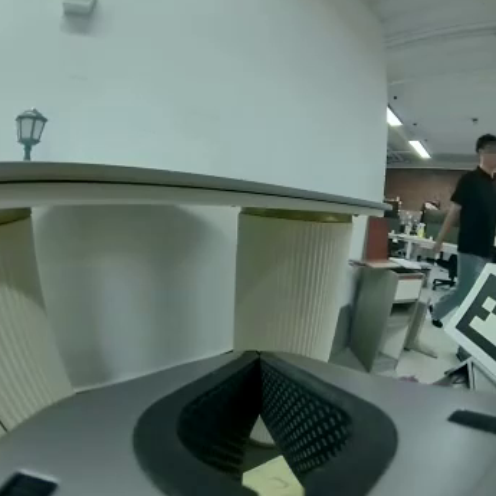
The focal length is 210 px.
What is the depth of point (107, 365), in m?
0.577
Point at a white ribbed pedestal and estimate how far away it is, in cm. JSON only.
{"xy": [289, 260], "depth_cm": 41.6}
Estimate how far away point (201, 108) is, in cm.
63.4
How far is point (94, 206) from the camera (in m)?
0.505
